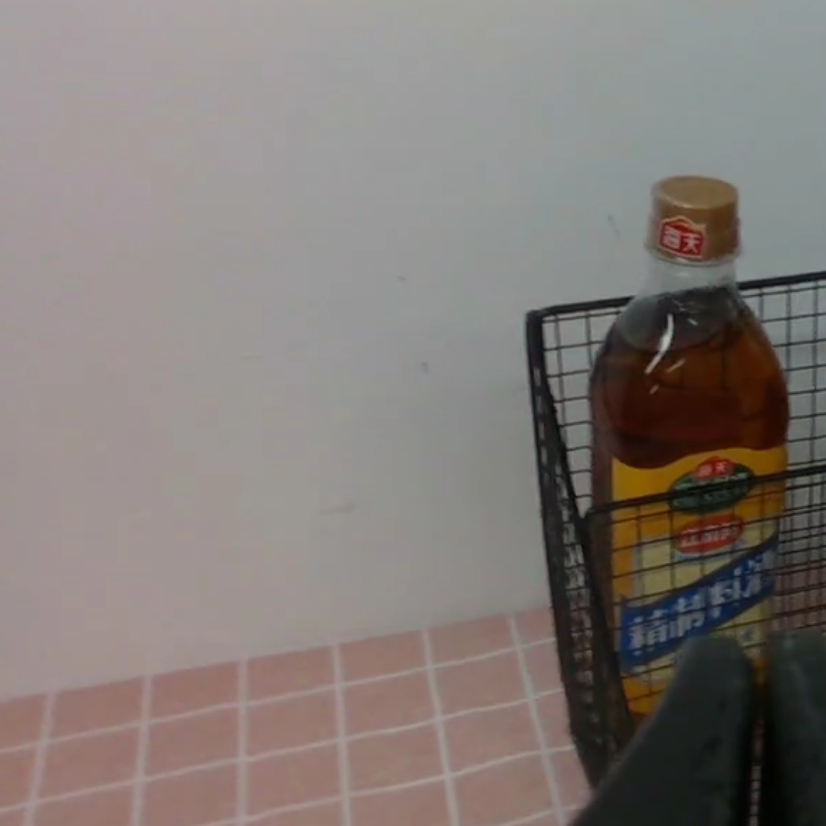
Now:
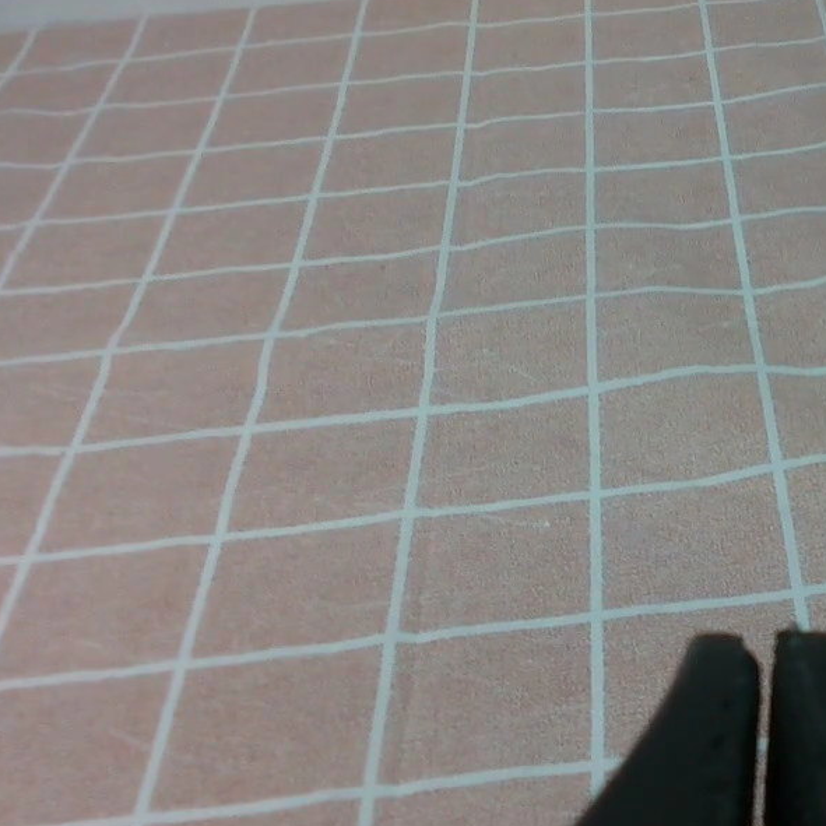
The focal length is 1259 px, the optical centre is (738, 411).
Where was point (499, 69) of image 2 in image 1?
[268, 753]
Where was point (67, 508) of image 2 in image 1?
out of view
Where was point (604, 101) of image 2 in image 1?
[357, 783]
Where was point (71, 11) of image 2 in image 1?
out of view
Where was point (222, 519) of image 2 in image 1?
out of view
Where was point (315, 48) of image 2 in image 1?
[107, 739]
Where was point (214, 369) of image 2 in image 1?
out of view
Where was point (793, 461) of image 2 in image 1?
out of view
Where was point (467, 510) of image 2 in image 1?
out of view
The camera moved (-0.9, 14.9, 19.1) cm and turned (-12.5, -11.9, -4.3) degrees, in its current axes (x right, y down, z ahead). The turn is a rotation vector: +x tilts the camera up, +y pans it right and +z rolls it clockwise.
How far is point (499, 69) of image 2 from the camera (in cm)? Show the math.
Same point in image 1: (268, 753)
Lens distortion: small
Corrected for the turn = (268, 753) rotated by (12.5, 11.9, 4.3) degrees = (546, 436)
Shift in y = 436 - 69 = 367 px
Pixels from centre = 436 - 411 = 25 px
Depth = (focal length * move down - pixels from centre * move ahead) / shift = (1259 * 14.9 - 25 * 19.1) / 367 = (18759.1 - 477.5) / 367 = 18281.6 / 367 = 49.8 cm
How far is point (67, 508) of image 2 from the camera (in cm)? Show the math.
Same point in image 1: out of view, so can't triangulate
Depth by eye: about 33.3 cm
